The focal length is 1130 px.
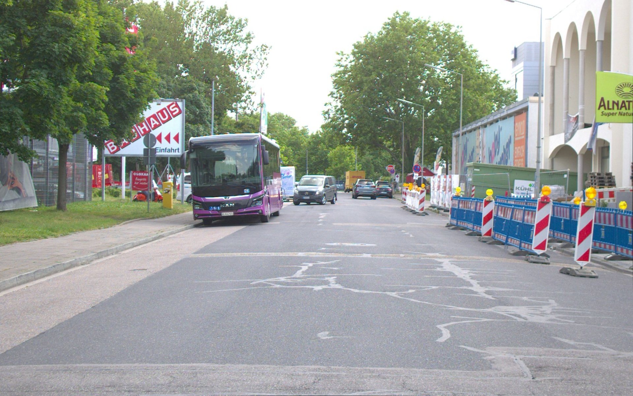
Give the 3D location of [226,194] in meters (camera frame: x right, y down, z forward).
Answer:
(-3.05, 0.01, 39.08)

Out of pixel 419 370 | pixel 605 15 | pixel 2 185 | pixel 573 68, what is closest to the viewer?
pixel 419 370

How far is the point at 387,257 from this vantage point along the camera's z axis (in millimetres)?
21559

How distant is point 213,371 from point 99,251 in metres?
14.6

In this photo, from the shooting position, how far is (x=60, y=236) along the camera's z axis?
27.6 m

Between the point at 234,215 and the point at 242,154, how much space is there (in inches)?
87.8

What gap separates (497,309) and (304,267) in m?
5.91

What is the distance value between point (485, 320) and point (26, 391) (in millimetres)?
6119

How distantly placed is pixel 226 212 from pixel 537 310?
2577 cm

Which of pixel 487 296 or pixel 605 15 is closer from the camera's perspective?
pixel 487 296

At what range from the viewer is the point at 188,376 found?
876 cm

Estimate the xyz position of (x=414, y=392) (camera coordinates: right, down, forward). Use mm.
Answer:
(730, 1439, 8252)

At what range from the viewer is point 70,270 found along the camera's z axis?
2018cm

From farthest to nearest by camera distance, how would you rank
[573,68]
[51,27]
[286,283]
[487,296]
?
[573,68] > [51,27] > [286,283] > [487,296]

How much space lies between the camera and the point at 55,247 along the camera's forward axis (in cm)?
2360

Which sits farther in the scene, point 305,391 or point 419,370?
point 419,370

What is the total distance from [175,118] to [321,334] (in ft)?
157

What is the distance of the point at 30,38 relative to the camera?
1244 inches

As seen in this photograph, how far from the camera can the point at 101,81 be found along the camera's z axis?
112ft

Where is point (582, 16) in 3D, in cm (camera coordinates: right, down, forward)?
(1518, -994, 6394)

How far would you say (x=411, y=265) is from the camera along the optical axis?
1980 cm

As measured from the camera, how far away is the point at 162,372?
8.94 metres

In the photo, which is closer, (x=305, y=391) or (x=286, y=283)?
(x=305, y=391)
